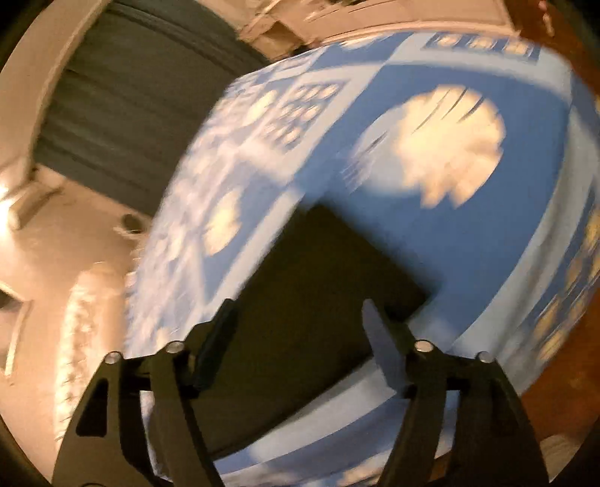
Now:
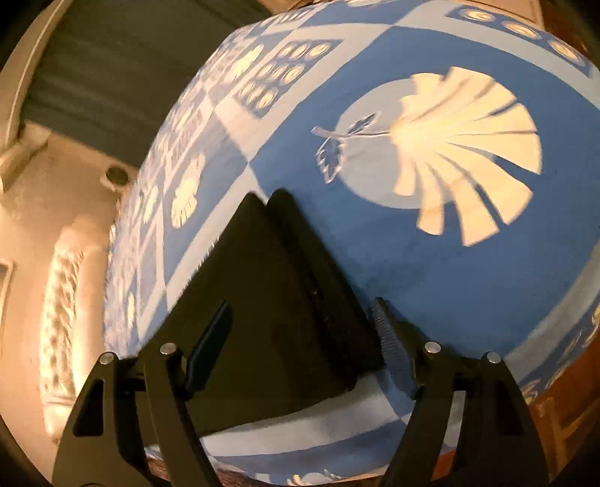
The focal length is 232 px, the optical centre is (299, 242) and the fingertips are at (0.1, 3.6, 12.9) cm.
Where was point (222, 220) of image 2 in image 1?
[264, 239]
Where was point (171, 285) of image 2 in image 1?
[211, 306]
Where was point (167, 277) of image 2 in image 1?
[206, 300]
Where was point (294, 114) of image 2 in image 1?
[320, 144]
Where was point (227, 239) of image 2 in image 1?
[273, 254]
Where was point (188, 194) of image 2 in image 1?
[223, 225]
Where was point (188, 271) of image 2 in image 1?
[230, 291]
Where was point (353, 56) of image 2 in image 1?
[361, 92]
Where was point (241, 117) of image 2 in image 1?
[269, 152]
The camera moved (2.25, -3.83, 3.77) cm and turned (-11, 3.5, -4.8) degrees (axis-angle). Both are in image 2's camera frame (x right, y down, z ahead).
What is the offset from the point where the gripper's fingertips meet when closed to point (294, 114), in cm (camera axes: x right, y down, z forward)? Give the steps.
Same point in image 1: (320, 144)
Lens distortion: too large to triangulate
Depth by eye ≈ 18.1 cm
Right of the camera ≈ -0.4 cm
Down from the camera ≈ -11.2 cm
From the fingertips = (right, down, depth) − fingertips = (-0.4, -11.2, 18.1) − (0.1, 3.6, 12.9) = (-0.5, -14.8, 5.2) cm
Between the fingers? no
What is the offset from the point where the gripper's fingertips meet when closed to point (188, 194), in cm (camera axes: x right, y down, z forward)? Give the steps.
Same point in image 1: (223, 225)
Lens distortion: too large to triangulate
Depth by eye ≈ 30.3 cm
Right of the camera ≈ -16.2 cm
Down from the camera ≈ -6.9 cm
From the fingertips = (right, down, depth) − fingertips = (-16.2, -6.9, 30.3) − (0.1, 3.6, 12.9) = (-16.3, -10.5, 17.4) cm
Between the fingers? no
